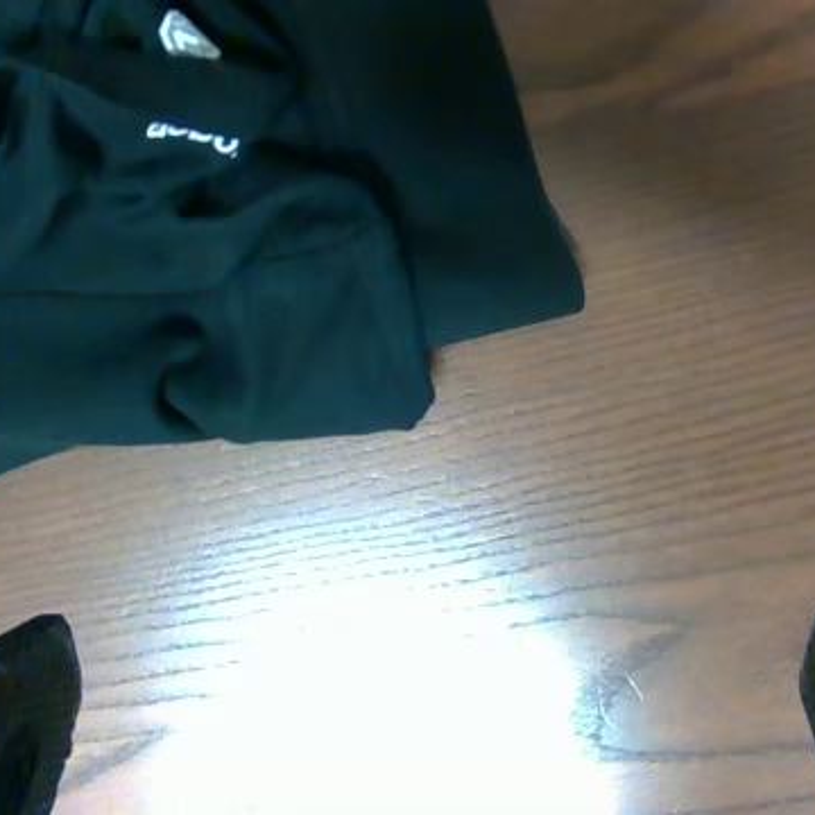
> left or right of the jaws: the fabric at pixel <82, 238>
Left.
> I want to know the distance between the gripper fingertips and the small white logo at pixel <186, 44>.
Roughly 21.6 centimetres.
> find the forward offset of the fabric at pixel <82, 238> from the fingertips along the gripper's pointing direction
Roughly 17.0 centimetres.
> quick one: wrist camera frame, up or down for the fingers to point at the fabric at pixel <82, 238>
Up.
